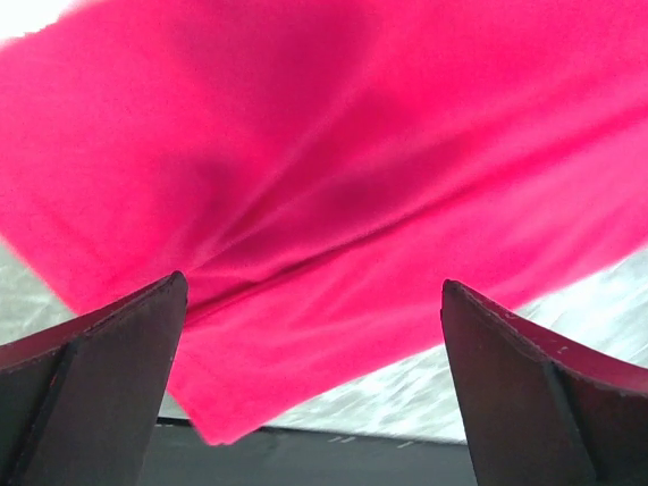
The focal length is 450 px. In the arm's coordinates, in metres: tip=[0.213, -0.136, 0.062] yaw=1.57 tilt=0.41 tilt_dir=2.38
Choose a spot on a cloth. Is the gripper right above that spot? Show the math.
Cloth: at (322, 137)
Going straight down, the gripper lands at: (283, 210)
Gap right in the picture ≈ 0.017 m
Gap up in the picture ≈ 0.032 m
Picture right, in the arm's axes = (cos(yaw), sin(yaw)) = (cos(1.57), sin(1.57)) = (0.001, 1.000)
Picture up, in the arm's axes = (-sin(yaw), cos(yaw)) = (-1.000, 0.001)
Move = gap right × picture right + gap up × picture up = 0.017 × (0.001, 1.000) + 0.032 × (-1.000, 0.001) = (-0.032, 0.017) m
Target = tip + move = (0.213, -0.136) + (-0.032, 0.017) = (0.181, -0.119) m
Length of the move = √((-0.032)² + 0.017²) = 0.036 m
Lined up (within 0.02 m)? 0.036 ≥ 0.02, so no
